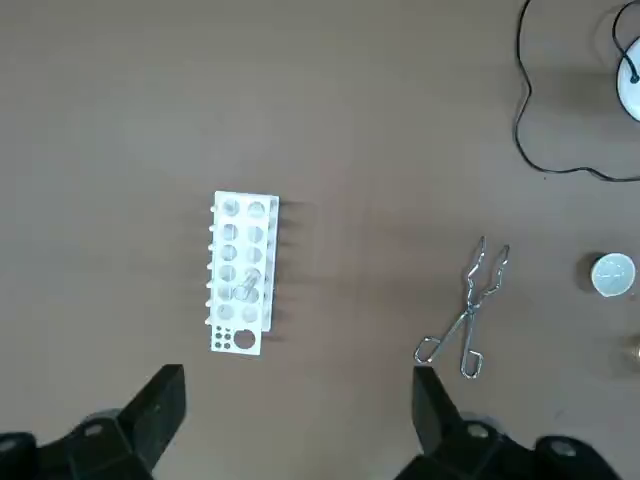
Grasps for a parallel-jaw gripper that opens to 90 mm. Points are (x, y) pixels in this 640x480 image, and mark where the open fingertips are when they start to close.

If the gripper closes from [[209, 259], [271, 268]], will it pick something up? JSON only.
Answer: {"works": true}

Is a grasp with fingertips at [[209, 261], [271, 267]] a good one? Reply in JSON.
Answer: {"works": true}

